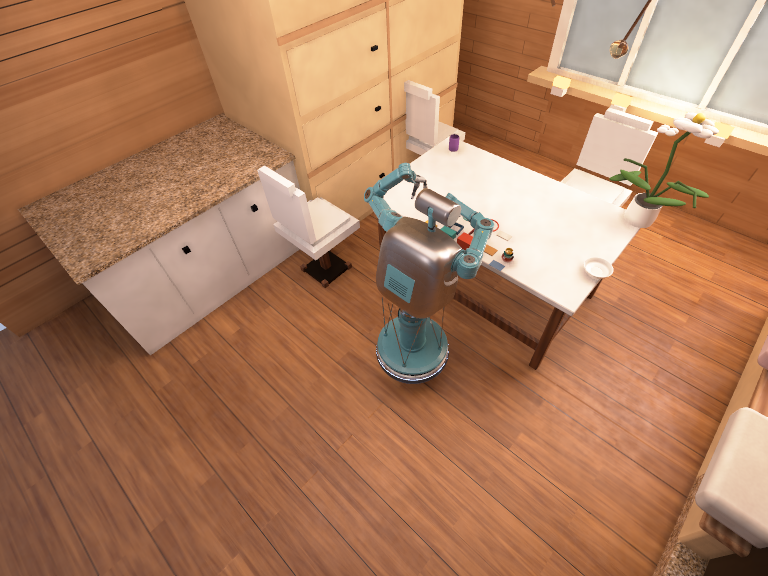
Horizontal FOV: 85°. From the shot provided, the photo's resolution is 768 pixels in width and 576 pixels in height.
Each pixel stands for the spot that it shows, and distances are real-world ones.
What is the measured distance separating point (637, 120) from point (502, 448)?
231.3cm

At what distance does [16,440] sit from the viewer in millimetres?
2644

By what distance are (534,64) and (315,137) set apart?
232.0cm

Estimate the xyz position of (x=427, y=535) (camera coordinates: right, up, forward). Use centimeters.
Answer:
(23.0, -131.1, 220.6)

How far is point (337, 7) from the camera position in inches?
98.99

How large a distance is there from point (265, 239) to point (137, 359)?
4.117ft

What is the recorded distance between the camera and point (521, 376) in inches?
108.62

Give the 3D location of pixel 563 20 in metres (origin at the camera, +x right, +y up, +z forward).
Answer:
(1.437, 2.142, 3.333)

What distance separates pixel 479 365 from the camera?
111.21 inches

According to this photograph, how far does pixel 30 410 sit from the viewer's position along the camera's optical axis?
2.770 meters

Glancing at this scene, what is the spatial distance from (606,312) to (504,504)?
159.5 centimetres

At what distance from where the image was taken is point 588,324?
9.813 feet

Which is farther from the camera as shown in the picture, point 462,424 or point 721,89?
point 721,89

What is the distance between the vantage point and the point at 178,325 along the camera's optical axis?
3051 mm

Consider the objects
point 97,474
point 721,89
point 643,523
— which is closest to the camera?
point 643,523

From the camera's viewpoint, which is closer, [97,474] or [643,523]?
[643,523]

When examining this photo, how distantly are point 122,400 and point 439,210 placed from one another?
8.046 ft

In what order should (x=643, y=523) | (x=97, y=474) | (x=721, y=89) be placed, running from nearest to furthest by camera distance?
(x=643, y=523) → (x=97, y=474) → (x=721, y=89)

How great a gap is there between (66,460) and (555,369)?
313.9cm

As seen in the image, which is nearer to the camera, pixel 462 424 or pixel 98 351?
pixel 462 424

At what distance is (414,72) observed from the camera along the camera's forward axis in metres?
3.314

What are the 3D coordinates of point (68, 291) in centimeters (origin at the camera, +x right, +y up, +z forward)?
(-246.5, -2.7, 325.3)

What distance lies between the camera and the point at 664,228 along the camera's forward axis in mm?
3567
